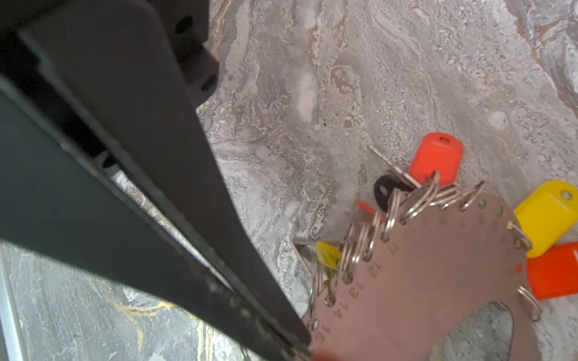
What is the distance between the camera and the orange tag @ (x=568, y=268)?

13.5 centimetres

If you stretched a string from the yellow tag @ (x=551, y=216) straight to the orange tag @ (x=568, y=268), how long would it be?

2.4 centimetres

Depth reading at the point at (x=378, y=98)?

19.7 centimetres

